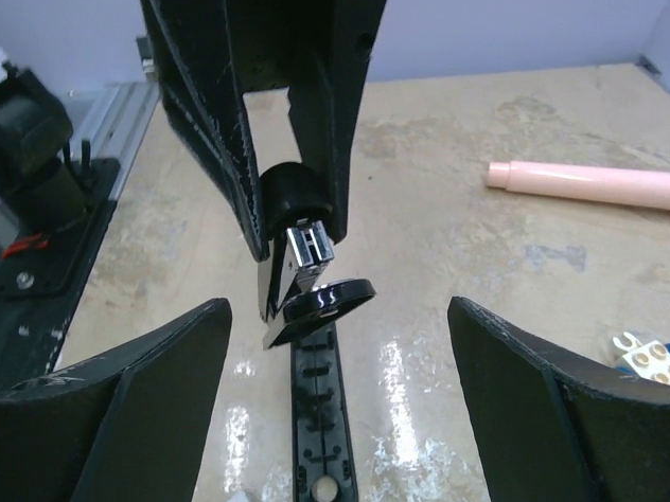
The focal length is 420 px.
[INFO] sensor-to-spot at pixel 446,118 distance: 535 millimeters.
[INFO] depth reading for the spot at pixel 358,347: 330 millimeters.
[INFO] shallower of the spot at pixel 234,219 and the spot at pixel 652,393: The spot at pixel 652,393.
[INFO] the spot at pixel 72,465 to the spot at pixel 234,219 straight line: 381 millimeters.
